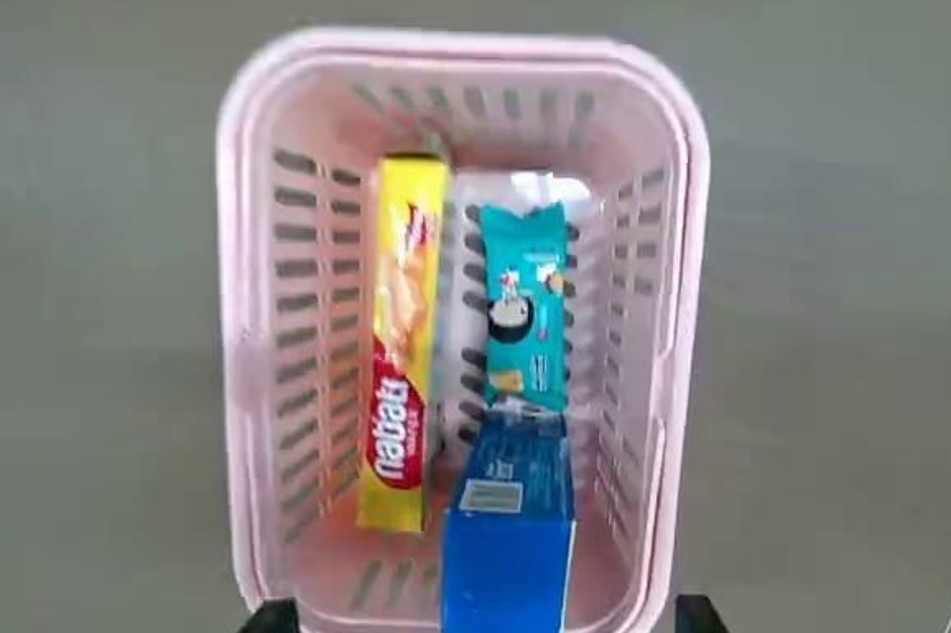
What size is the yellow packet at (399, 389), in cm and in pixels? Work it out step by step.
True size ≈ 19.5 cm
Edge pixels: (390, 528), (415, 157)
Size in pixels = √((415 − 390)² + (528 − 157)²) = 372 px
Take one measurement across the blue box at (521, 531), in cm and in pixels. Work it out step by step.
True size ≈ 5.3 cm
Edge pixels: (444, 525), (573, 536)
Size in pixels = √((573 − 444)² + (536 − 525)²) = 129 px
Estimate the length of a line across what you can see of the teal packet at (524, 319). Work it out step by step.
True size ≈ 10.9 cm
Edge pixels: (524, 217), (524, 398)
Size in pixels = 398 − 217 = 181 px
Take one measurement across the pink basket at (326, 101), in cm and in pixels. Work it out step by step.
True size ≈ 19.7 cm
Edge pixels: (224, 340), (689, 361)
Size in pixels = √((689 − 224)² + (361 − 340)²) = 465 px
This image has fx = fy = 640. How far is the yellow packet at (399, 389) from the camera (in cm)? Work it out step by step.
Distance = focal length × true size / size in pixels = 640 × 19.5 / 372 = 33.5 cm
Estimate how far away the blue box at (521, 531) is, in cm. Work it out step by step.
Distance = focal length × true size / size in pixels = 640 × 5.3 / 129 = 26.3 cm
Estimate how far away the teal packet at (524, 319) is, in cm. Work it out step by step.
Distance = focal length × true size / size in pixels = 640 × 10.9 / 181 = 38.5 cm
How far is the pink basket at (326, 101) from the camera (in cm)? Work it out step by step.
Distance = focal length × true size / size in pixels = 640 × 19.7 / 465 = 27.1 cm
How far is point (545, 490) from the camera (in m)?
0.29
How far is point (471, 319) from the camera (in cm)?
41.8
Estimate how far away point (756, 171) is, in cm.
39.7
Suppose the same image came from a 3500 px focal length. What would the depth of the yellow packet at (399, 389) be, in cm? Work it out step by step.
Distance = focal length × true size / size in pixels = 3500 × 19.5 / 372 = 183.5 cm
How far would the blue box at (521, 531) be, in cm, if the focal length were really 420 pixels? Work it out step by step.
Distance = focal length × true size / size in pixels = 420 × 5.3 / 129 = 17.3 cm
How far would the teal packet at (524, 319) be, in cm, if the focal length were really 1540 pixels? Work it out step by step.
Distance = focal length × true size / size in pixels = 1540 × 10.9 / 181 = 92.7 cm
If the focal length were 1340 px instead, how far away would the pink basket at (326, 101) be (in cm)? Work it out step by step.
Distance = focal length × true size / size in pixels = 1340 × 19.7 / 465 = 56.8 cm
